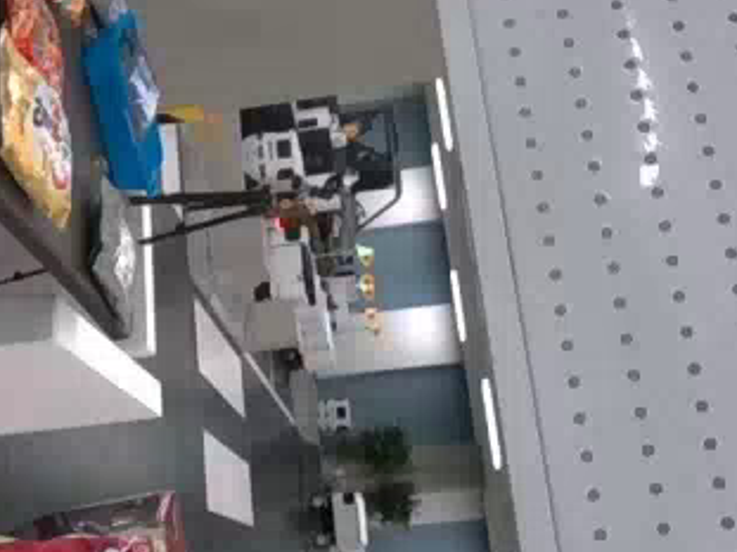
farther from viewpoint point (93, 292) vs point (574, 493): point (93, 292)
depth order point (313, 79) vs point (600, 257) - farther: point (313, 79)
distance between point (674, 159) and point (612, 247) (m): 0.050
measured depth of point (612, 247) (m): 0.430
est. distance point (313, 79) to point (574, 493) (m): 2.182
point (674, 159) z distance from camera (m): 0.441
